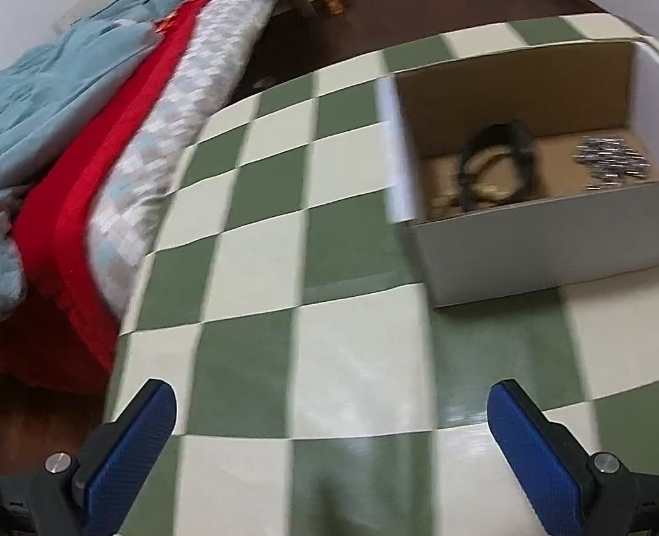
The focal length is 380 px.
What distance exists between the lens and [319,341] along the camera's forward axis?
209mm

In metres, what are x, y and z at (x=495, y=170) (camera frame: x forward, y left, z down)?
(0.224, -0.108, -0.063)

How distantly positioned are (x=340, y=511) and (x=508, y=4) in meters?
1.816

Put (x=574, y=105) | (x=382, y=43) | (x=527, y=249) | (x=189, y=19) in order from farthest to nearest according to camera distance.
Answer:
(x=382, y=43), (x=189, y=19), (x=574, y=105), (x=527, y=249)

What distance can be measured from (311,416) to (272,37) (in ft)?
7.183

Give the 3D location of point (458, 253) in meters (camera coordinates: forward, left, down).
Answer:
(0.152, -0.054, -0.006)

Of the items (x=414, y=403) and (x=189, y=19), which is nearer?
(x=414, y=403)

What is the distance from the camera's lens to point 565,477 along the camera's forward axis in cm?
6.1

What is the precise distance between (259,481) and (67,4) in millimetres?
2784

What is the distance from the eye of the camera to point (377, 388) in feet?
0.597

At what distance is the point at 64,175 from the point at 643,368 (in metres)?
0.635

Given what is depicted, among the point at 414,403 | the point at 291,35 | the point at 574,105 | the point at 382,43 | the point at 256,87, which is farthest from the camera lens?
the point at 291,35

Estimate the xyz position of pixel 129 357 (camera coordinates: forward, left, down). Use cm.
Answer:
(26.2, 15.6, 6.9)

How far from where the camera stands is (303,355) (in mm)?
208

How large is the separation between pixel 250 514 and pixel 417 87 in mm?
260

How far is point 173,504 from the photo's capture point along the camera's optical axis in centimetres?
18.1

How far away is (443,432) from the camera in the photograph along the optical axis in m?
0.157

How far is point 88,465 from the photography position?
63 mm

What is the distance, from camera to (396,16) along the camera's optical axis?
146.0 cm

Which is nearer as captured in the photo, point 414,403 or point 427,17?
point 414,403

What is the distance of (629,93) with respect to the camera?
17.8 centimetres

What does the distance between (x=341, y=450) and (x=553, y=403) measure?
4.07 inches

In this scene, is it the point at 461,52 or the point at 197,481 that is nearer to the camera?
the point at 197,481
